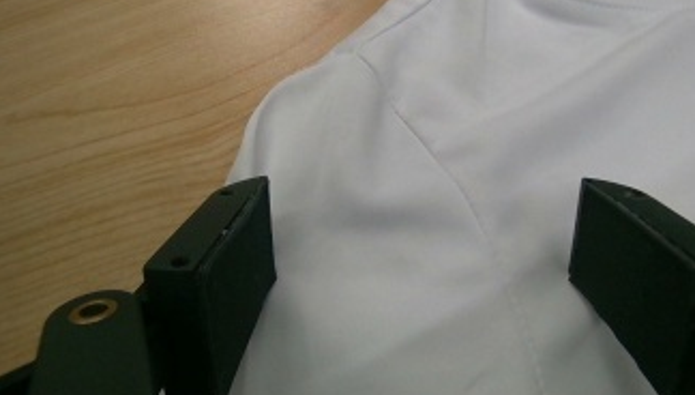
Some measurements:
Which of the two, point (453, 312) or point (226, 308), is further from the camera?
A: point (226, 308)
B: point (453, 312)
B: point (453, 312)
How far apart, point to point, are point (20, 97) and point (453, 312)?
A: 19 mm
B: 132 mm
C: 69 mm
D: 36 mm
B: 132 mm
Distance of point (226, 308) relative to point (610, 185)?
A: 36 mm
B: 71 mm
B: 71 mm
